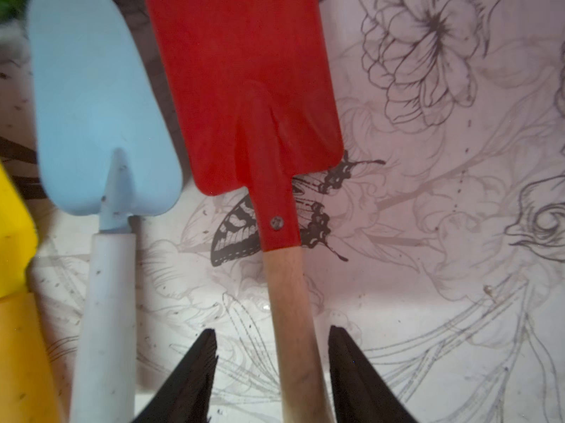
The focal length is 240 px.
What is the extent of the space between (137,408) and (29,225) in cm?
10.8

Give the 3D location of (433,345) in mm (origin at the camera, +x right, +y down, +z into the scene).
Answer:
(73, 61, 120)

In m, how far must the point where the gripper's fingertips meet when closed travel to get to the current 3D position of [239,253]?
0.04

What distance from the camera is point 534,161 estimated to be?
0.11 m

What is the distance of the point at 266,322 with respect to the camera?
0.12 meters

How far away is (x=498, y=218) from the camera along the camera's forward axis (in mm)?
110

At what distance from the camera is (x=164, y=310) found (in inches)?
4.91

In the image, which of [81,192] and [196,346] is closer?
[196,346]

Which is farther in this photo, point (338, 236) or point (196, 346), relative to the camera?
point (338, 236)

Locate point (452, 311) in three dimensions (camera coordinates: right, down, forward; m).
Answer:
(0.080, 0.044, 0.117)

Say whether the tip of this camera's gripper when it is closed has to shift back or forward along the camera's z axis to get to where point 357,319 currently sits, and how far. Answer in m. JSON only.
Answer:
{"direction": "forward", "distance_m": 0.024}

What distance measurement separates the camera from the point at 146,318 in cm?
12.6

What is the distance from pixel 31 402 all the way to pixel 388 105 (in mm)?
215

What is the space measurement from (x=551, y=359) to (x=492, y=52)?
133mm

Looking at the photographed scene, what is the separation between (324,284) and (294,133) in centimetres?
6.8

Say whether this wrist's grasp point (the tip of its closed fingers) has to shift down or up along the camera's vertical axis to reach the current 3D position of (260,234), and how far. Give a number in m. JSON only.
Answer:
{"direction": "up", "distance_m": 0.040}

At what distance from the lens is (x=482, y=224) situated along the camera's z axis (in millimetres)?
111

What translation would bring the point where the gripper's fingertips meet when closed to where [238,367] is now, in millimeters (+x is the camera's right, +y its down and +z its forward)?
(-20, 28, 31)

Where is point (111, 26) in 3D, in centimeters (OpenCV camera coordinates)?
(-6.9, -6.9, 9.1)

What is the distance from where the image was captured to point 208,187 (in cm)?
10.9

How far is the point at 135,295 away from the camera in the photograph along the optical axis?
0.12 m

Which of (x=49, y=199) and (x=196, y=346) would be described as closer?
(x=196, y=346)

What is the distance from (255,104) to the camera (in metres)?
0.10

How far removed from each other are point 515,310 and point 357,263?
74 millimetres
